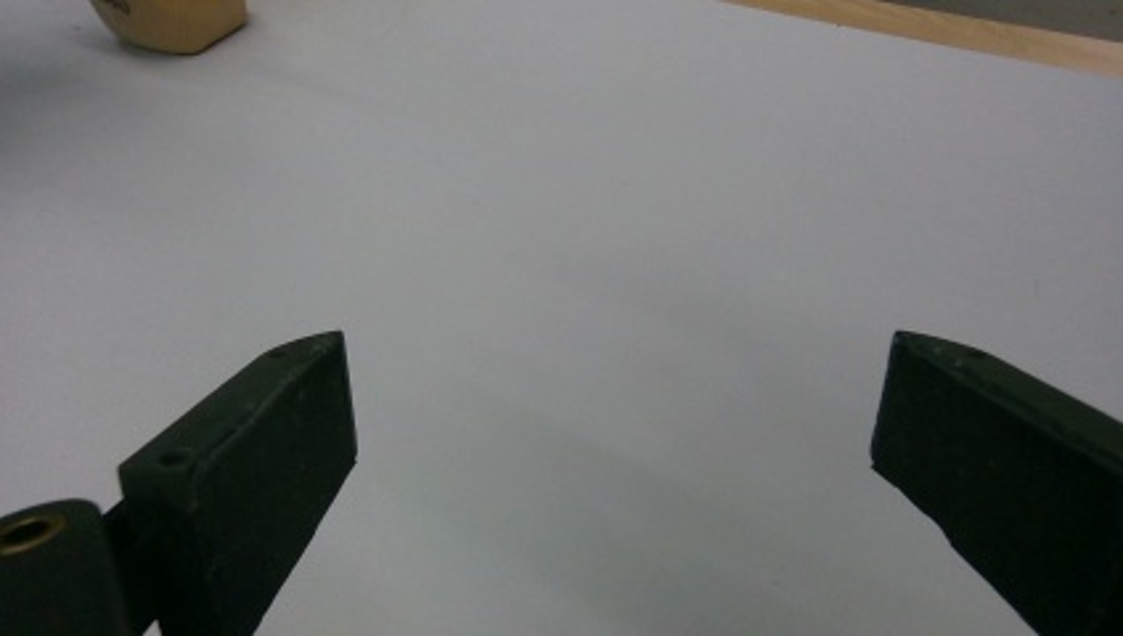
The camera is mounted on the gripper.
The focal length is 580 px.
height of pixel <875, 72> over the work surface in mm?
0 millimetres

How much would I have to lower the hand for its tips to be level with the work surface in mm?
66 millimetres

